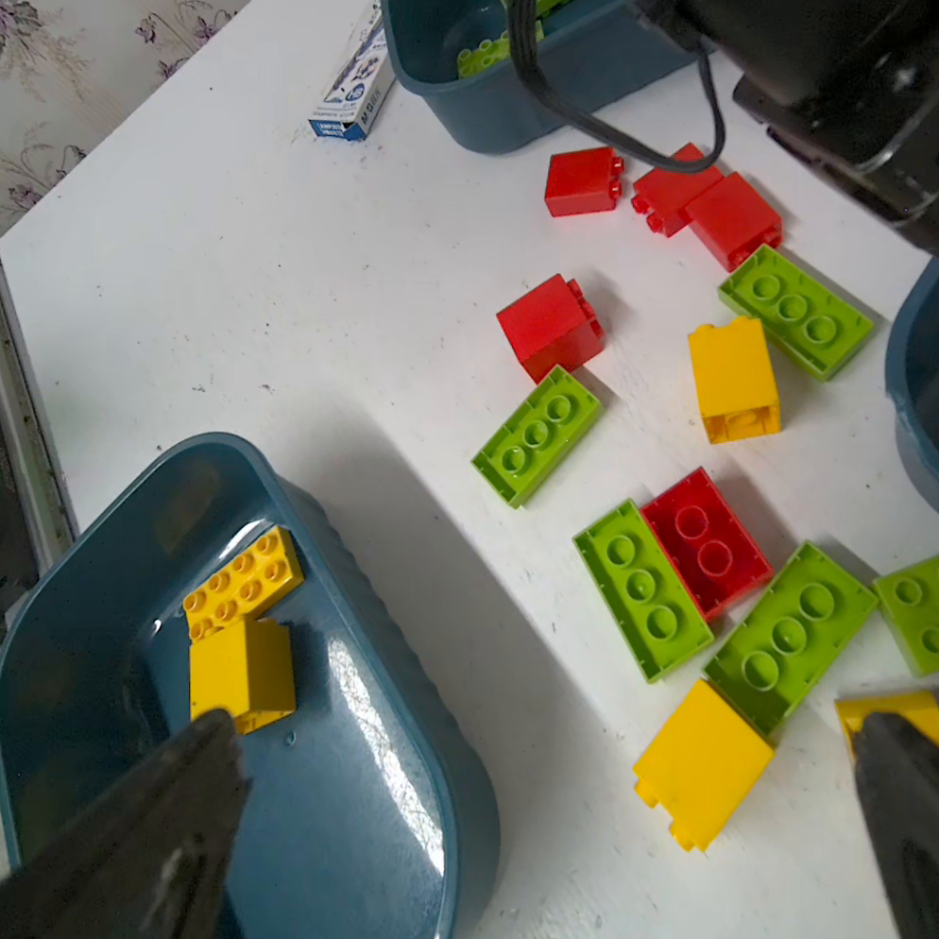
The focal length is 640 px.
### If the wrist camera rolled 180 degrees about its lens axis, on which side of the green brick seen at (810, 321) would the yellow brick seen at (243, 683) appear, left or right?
right

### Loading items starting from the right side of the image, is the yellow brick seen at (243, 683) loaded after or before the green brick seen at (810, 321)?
after

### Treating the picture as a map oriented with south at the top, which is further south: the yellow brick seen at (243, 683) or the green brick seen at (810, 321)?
the green brick

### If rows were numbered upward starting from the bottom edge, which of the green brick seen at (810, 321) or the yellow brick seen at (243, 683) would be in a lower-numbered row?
the yellow brick

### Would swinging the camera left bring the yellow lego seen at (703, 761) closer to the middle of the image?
no

